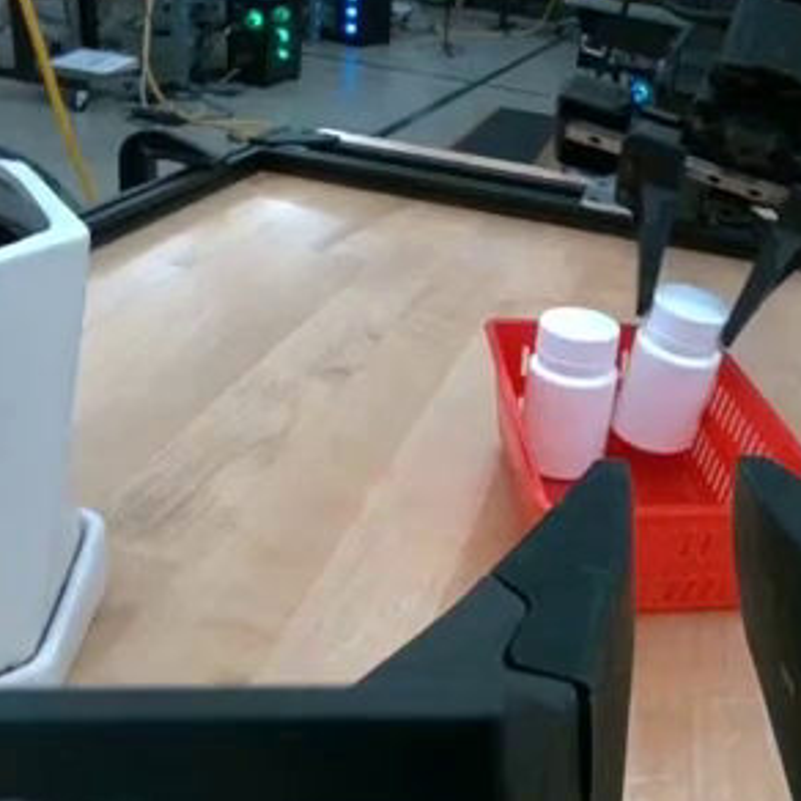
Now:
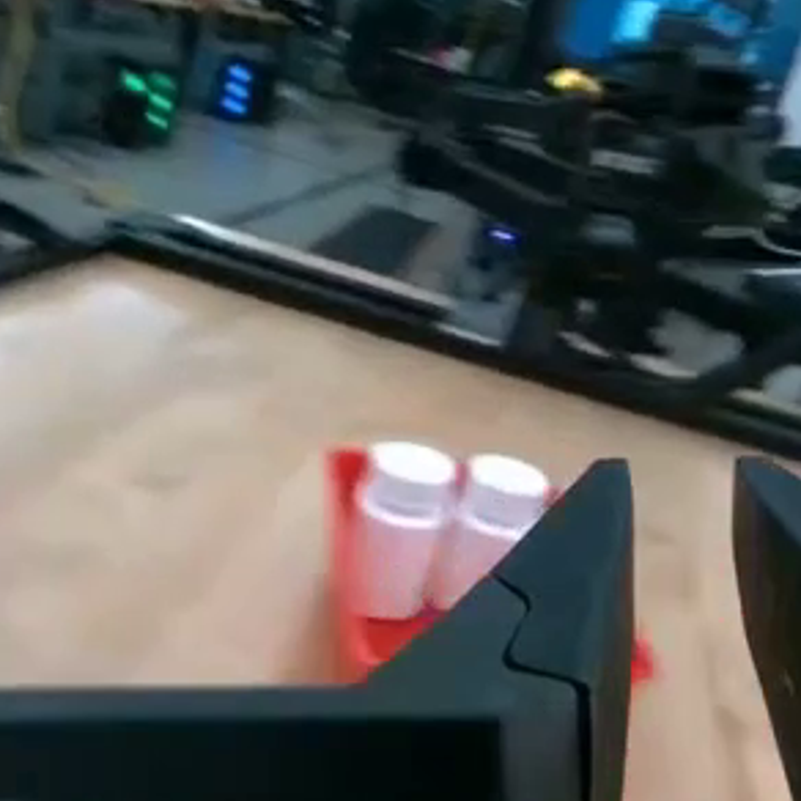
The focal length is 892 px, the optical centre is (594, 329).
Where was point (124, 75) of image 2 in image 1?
[247, 13]
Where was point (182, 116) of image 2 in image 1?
[306, 46]
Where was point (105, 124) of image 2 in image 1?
[235, 64]
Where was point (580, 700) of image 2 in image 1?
on the gripper
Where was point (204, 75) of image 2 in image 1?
[320, 2]
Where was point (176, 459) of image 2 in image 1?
[346, 349]
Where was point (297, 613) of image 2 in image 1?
[478, 479]
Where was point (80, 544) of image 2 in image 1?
[272, 430]
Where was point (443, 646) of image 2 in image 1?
on the gripper
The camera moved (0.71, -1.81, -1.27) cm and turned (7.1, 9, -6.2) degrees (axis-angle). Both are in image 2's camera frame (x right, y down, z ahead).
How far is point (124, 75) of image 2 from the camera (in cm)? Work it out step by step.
Match in image 1: (247, 13)
Lens distortion: small
Corrected for the turn = (247, 13) rotated by (-7.1, -9, 6.2) degrees = (125, 71)
Parallax in y = 71 - 75 = -4 px, too small to triangulate
Estimated depth ≈ 374.6 cm
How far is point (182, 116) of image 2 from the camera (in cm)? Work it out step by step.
Match in image 1: (306, 46)
Lens distortion: small
Corrected for the turn = (306, 46) rotated by (-7.1, -9, 6.2) degrees = (183, 112)
Parallax in y = 112 - 116 = -4 px, too small to triangulate
Estimated depth ≈ 422.2 cm
